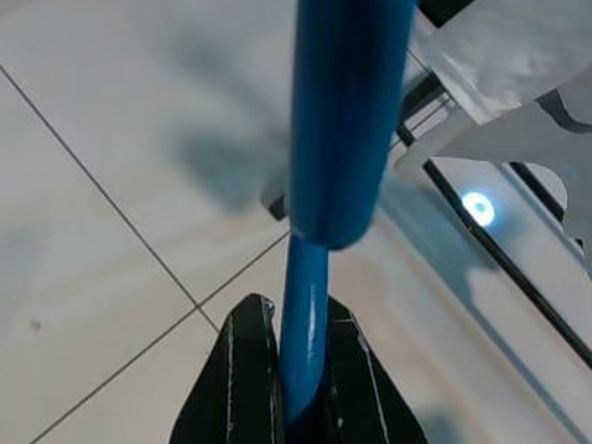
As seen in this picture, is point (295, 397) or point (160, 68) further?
point (160, 68)

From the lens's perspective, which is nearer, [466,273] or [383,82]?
[383,82]

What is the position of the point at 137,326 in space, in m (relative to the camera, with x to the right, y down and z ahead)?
(-0.194, 0.127, 0.709)

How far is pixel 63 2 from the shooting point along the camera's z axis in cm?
81.9

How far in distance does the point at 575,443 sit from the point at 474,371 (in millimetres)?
180

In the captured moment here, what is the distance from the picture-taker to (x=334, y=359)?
8.2 cm

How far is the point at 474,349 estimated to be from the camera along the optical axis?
861 mm

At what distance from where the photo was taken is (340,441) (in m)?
0.07

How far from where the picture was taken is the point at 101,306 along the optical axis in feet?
2.31

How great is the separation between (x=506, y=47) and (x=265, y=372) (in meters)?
0.41

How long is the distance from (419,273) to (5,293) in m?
0.55

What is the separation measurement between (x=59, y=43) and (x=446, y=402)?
71.8 centimetres

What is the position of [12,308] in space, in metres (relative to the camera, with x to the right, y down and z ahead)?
(-0.333, 0.101, 0.669)

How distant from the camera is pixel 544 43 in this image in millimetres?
421

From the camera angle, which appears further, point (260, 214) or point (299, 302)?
point (260, 214)

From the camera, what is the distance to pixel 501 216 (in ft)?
3.14

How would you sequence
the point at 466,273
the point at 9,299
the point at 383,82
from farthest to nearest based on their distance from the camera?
1. the point at 466,273
2. the point at 9,299
3. the point at 383,82

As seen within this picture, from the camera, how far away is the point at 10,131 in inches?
29.07

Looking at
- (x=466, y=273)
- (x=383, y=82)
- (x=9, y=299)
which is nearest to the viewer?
(x=383, y=82)

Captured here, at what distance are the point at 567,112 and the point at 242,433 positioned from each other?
1.869 feet

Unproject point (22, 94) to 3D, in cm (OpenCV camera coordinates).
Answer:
(-36.1, -16.8, 75.8)

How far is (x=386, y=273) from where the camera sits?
0.85 m

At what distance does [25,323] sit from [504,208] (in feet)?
2.36
